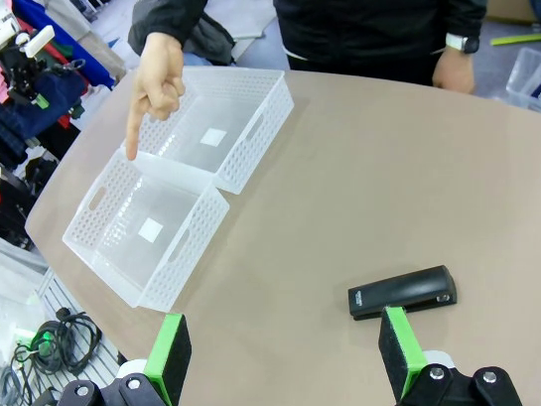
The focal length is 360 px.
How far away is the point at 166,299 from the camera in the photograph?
0.50 m

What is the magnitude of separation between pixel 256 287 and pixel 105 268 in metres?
0.29

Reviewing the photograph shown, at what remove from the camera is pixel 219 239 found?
0.54 metres

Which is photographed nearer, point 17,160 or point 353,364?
point 353,364

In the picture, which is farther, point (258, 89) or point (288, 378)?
point (258, 89)

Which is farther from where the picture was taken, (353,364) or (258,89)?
(258,89)

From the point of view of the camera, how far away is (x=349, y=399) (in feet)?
1.15

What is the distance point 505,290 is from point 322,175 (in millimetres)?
296

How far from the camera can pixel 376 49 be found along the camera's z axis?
0.63 m

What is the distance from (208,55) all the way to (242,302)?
77.16 inches

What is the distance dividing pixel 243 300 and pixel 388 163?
0.27 metres

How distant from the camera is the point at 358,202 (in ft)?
1.54

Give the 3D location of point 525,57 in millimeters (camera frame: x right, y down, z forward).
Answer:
(1243, -734, 1350)

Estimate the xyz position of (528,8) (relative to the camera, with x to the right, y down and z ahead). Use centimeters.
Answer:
(145.3, -113.2, 145.1)

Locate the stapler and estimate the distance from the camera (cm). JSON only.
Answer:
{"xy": [403, 292], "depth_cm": 34.5}

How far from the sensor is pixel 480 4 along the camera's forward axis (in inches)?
18.54

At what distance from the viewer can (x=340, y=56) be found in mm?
669

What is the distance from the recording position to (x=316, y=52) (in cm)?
69.1
